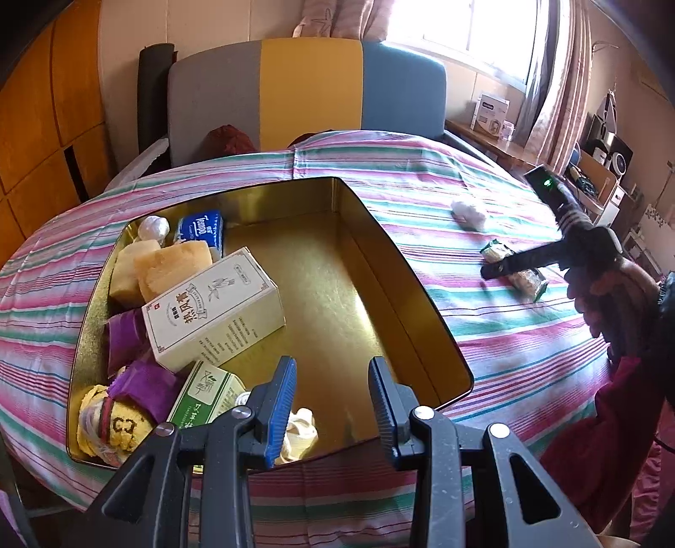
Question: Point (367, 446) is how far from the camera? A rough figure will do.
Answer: 15 centimeters

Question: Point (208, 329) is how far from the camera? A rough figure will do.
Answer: 15 centimeters

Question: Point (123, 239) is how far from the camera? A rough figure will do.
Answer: 22 centimeters

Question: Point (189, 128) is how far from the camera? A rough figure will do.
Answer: 72 centimeters

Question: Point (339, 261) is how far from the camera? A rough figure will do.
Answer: 27 centimeters

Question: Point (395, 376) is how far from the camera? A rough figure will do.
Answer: 19 centimeters

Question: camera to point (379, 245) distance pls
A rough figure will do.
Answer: 23 centimeters

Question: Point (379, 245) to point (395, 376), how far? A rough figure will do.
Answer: 11 centimeters

